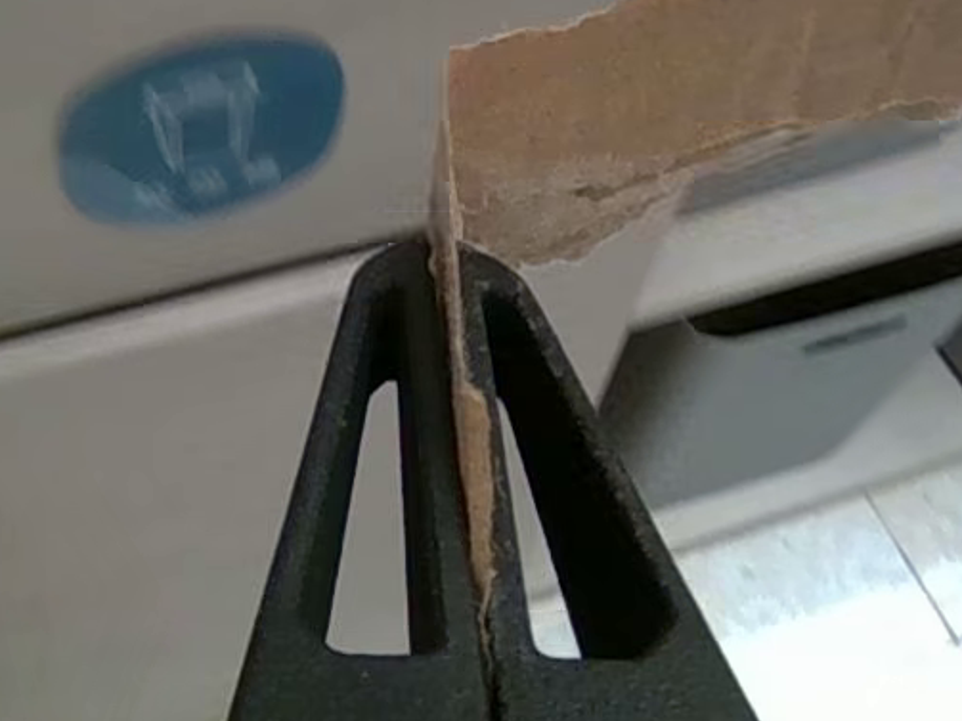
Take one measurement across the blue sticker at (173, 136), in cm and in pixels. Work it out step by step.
Actual size ≈ 9.8 cm
Edges: (60, 171), (342, 86)
Apparent size = √((342 - 60)² + (171 - 86)²) = 295 px
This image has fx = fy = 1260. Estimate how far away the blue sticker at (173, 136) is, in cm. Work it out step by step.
Depth = focal length · actual size / apparent size = 1260 · 9.8 / 295 = 41.9 cm
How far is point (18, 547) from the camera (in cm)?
59.5
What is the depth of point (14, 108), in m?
0.377
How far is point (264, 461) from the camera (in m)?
0.609
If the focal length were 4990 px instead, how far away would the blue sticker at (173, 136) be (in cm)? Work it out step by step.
Depth = focal length · actual size / apparent size = 4990 · 9.8 / 295 = 165.8 cm
